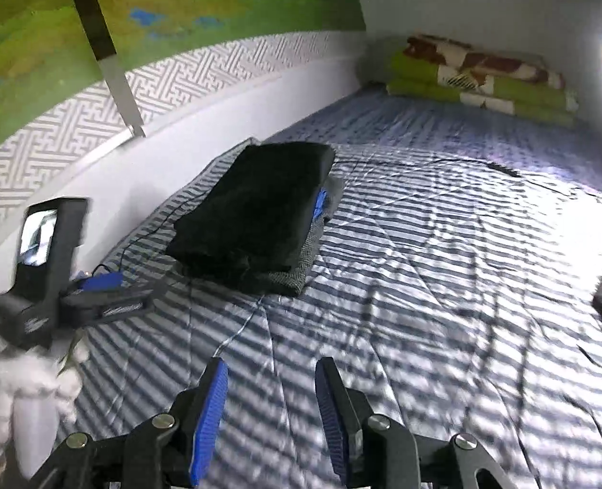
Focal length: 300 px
Depth comparison between the point located at [436, 341] and pixel [150, 213]: which is farther?
pixel [150, 213]
Depth of pixel [208, 130] from the viewer? Round it.
75 centimeters
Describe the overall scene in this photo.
A large bed-like surface with striped bedding fills most of the view, with a folded dark cloth lying on it and a stack of folded green and patterned textiles at the far end. Two black gripper fingers with blue pads reach in from the bottom edge. At the left, a gloved hand is next to another black device with a small lit screen.
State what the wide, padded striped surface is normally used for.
It is normally used for lying down and sleeping on.
how far is it the point located at [436, 341] to pixel [249, 275]
Round it.
24 centimeters
Depth estimate for pixel [264, 128], please. Round it.
91 centimeters
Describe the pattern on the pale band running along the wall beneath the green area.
It has a geometric, maze-like pattern of interlocking grey and white lines.
